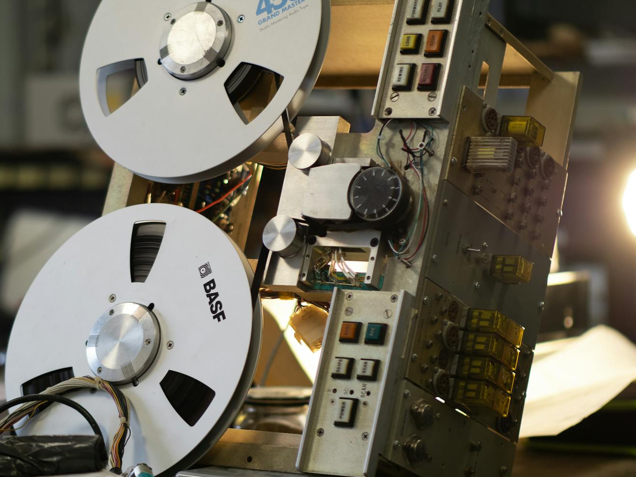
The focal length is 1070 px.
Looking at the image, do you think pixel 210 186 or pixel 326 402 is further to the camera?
pixel 210 186

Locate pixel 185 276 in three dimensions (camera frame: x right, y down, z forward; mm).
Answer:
(-166, 48, 1338)

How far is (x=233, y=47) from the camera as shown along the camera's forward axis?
1362 millimetres

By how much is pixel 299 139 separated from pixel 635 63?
377 centimetres

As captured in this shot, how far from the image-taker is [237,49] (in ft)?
4.46

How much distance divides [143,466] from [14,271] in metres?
2.87

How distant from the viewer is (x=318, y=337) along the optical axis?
4.54ft

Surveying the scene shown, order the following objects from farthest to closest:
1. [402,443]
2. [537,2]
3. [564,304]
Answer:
[537,2] > [564,304] > [402,443]

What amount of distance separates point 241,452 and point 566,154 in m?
0.62

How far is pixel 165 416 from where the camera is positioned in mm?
1310

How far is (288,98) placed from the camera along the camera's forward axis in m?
1.30

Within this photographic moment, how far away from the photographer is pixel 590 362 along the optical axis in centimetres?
204

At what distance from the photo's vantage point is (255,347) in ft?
4.22

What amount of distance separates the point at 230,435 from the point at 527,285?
442mm

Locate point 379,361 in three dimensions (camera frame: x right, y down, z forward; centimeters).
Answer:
(7, 13, 118)

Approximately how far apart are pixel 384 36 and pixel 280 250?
0.44 m

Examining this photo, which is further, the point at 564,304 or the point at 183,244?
the point at 564,304

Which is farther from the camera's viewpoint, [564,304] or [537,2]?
[537,2]

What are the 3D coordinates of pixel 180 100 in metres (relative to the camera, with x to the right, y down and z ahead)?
(-0.18, -0.18, 1.38)

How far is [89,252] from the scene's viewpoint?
4.70 ft

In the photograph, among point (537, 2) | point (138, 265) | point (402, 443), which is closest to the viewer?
point (402, 443)

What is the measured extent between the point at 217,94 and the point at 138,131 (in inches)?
5.1

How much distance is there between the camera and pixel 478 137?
4.17ft
